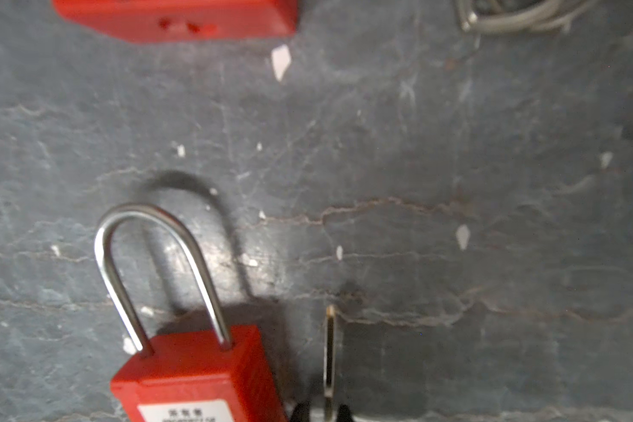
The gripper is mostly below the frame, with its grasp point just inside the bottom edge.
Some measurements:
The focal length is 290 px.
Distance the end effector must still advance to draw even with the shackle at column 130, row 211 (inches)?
0.4

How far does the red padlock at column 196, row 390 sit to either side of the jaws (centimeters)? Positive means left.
+3.3

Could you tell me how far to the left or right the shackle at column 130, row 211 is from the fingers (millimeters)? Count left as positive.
+48

